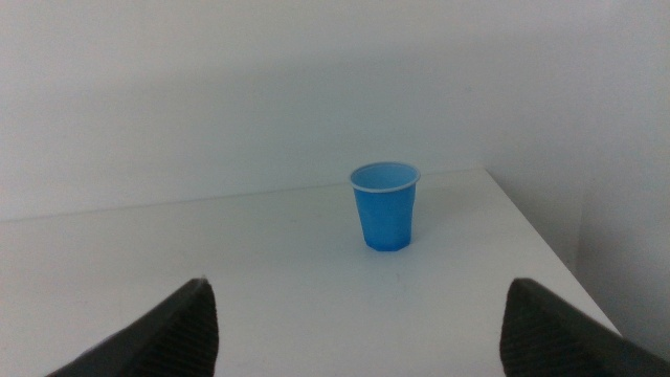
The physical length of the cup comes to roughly 9.2 cm.
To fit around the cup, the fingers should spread 5.4 cm.
